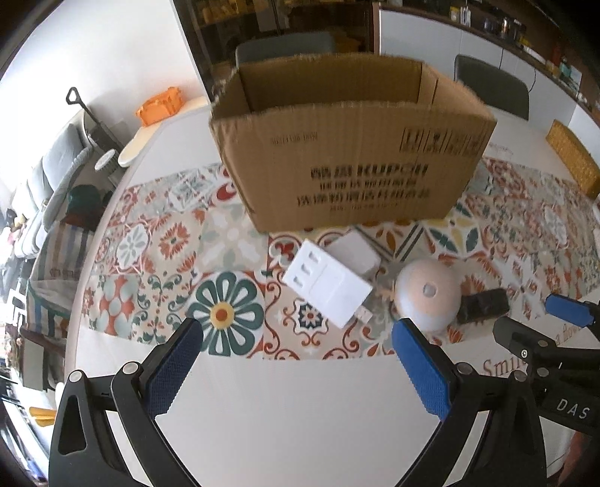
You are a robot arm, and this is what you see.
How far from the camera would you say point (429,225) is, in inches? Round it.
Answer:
around 10 in
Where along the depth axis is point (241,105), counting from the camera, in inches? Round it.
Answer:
around 8 in
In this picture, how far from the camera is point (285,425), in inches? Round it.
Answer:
around 7 in
